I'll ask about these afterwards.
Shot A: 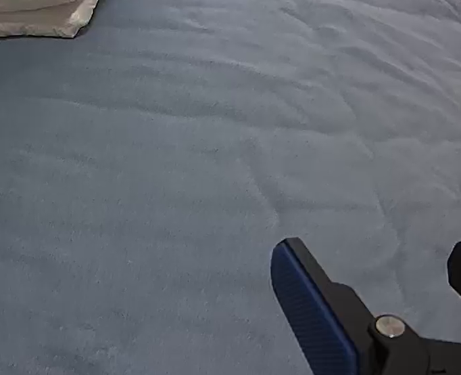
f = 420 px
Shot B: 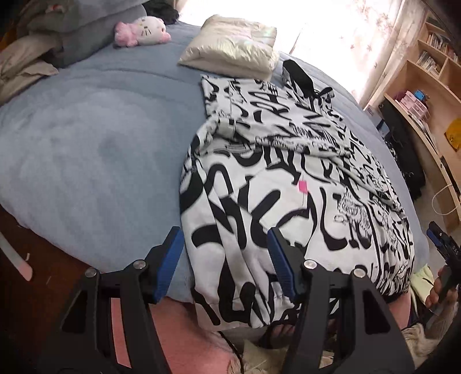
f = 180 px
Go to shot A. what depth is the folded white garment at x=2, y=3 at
465 mm

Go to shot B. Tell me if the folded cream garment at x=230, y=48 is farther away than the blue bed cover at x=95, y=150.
yes

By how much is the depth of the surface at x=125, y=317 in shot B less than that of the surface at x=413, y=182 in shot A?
437 mm

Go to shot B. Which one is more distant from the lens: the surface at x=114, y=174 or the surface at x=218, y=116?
the surface at x=218, y=116

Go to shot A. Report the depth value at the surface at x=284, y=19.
656 mm

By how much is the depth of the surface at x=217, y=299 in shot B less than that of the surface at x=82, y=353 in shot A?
149 mm

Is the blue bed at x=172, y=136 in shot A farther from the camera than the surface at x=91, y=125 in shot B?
yes

